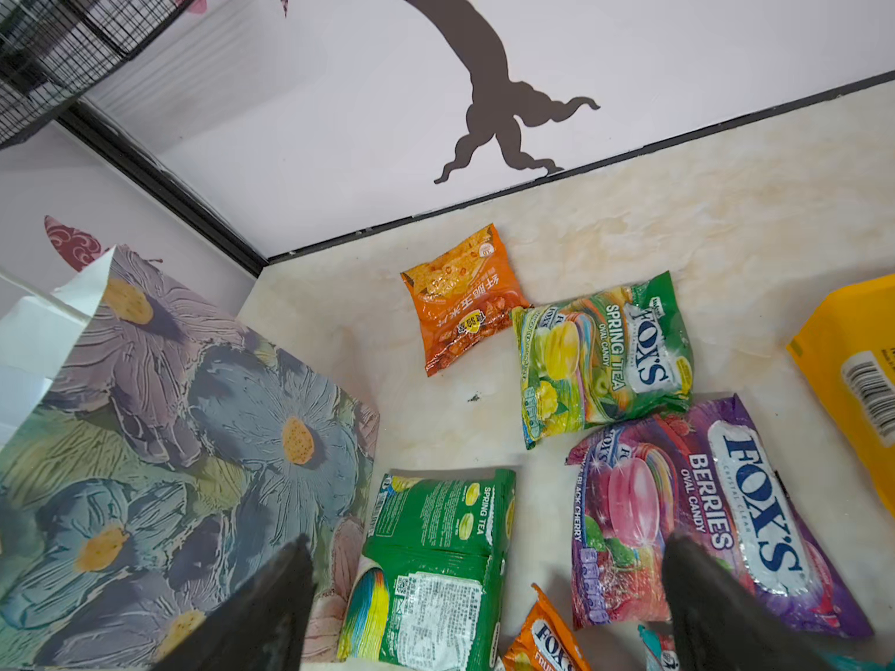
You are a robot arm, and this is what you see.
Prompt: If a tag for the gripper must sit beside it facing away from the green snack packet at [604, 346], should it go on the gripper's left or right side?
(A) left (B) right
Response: (A)

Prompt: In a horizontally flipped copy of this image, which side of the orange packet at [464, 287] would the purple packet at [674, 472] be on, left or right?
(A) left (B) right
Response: (A)

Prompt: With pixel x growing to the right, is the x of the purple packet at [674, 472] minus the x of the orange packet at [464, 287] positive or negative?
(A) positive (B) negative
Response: (A)

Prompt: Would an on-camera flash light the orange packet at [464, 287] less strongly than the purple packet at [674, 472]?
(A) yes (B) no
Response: (A)

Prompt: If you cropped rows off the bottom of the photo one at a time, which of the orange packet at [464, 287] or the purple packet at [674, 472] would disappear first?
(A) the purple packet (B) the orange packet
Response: (A)

